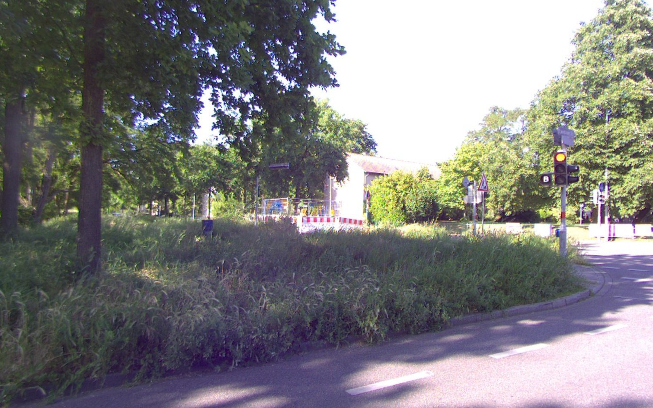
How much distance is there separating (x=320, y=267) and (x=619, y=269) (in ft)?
31.4

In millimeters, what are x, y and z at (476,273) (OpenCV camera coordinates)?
(2531, 1137, 7242)

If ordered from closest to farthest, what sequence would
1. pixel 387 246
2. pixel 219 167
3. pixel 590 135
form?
1. pixel 387 246
2. pixel 590 135
3. pixel 219 167

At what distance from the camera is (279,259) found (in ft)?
26.3

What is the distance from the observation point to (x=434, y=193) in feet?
143

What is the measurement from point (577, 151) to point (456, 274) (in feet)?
90.7

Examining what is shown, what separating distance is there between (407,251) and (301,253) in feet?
6.93

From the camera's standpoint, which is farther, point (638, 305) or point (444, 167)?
point (444, 167)

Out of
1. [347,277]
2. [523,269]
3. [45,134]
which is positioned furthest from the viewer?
[45,134]

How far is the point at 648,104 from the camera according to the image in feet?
91.6

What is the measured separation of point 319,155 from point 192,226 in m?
17.4

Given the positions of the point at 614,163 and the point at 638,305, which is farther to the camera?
the point at 614,163

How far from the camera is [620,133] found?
1085 inches

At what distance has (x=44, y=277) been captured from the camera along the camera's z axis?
17.8 ft

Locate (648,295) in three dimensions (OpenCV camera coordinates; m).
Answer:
(6.04, 1.66, 8.14)

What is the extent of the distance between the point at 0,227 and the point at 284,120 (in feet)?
31.6

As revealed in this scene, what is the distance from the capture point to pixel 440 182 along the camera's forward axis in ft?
141

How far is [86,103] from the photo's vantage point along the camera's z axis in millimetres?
5408

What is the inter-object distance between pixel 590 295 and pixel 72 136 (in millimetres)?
9315

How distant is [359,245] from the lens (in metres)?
8.58

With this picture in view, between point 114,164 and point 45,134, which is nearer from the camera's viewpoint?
point 45,134

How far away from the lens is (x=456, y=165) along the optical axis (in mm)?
40772

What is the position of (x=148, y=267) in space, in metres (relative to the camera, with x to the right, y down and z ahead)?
(-2.55, 0.87, 6.04)
